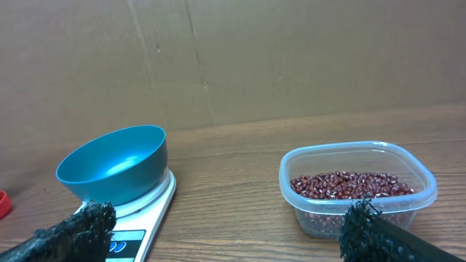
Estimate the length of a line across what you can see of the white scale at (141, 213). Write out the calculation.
Real size ≈ 7.0 cm
Edge pixels: (117, 206), (160, 225)
Size in the image = sqrt((160 - 117)^2 + (225 - 206)^2) = 47 px
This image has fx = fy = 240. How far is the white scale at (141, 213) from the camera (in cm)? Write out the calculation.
Depth = focal length * real size / size in the image = 240 * 7.0 / 47 = 35.7 cm
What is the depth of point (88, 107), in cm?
68.9
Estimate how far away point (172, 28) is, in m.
0.563
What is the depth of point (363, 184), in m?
0.295
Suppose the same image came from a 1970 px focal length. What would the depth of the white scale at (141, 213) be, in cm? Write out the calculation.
Depth = focal length * real size / size in the image = 1970 * 7.0 / 47 = 293.4 cm
